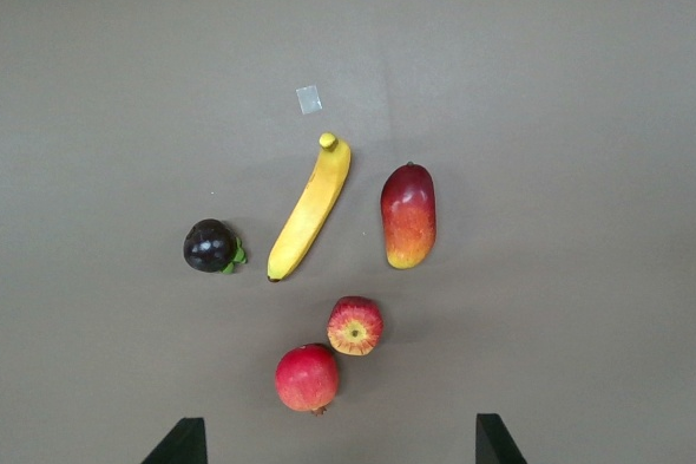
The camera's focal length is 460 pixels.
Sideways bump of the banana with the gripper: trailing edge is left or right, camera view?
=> Right
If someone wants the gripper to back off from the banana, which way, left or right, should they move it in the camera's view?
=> Right
